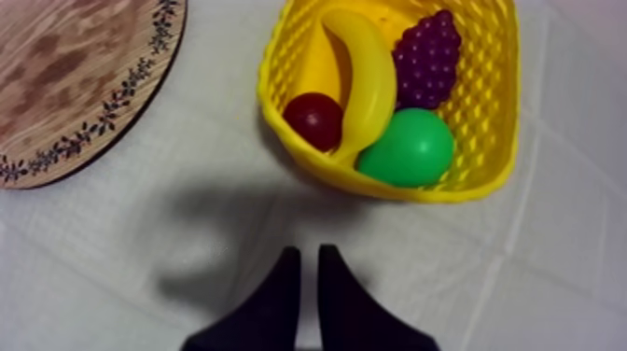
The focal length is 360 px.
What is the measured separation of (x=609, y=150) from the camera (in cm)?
38.8

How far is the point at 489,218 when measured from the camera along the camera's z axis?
0.33m

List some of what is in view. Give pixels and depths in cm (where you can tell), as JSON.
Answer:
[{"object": "purple grapes", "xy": [427, 58], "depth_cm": 28.5}, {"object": "yellow basket", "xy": [285, 56]}, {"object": "yellow banana", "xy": [366, 78], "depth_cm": 25.2}, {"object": "green pear", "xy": [412, 147], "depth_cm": 24.4}, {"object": "small red fruit", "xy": [313, 119], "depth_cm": 24.1}]

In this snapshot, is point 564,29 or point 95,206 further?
point 564,29

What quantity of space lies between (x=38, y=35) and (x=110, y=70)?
0.11 m

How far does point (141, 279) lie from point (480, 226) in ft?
1.00

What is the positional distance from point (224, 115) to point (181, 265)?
12.6cm

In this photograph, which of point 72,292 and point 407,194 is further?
point 72,292

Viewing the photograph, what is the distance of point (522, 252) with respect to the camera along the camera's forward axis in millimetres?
330

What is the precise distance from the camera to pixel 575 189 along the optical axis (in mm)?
360

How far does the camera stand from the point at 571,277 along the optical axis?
0.34 metres

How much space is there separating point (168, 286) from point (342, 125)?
182 mm

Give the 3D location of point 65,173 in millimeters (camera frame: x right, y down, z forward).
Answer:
(-211, -3, 241)

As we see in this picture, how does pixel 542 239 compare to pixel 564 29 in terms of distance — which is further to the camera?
pixel 564 29

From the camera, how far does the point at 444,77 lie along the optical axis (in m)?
0.29

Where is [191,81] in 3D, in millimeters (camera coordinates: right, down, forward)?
(-113, -81, 287)

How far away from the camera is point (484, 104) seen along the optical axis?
0.27 m

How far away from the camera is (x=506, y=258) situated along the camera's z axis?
1.066 feet
